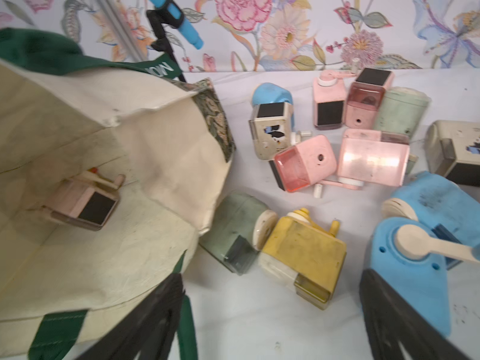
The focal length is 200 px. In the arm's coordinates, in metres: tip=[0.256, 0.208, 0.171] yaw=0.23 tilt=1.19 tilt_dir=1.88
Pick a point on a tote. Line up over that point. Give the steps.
Tote: pixel (127, 103)
Where the gripper would land: (298, 328)
Error right in the image ≈ -0.121 m
Error up in the image ≈ 0.134 m
Image right, in the arm's axes = (cos(yaw), sin(yaw)) = (cos(0.23), sin(0.23)) = (0.974, 0.228)
Image up, in the arm's axes = (-sin(yaw), cos(yaw)) = (-0.228, 0.974)
Move = error right × image right + error up × image up = -0.121 × (0.974, 0.228) + 0.134 × (-0.228, 0.974) = (-0.148, 0.103) m
Goal = tip + move = (0.256, 0.208) + (-0.148, 0.103) = (0.108, 0.311) m
Length of the move = √((-0.148)² + 0.103²) = 0.180 m
Lined up before the move (within 0.02 m)? 0.180 ≥ 0.02, so no
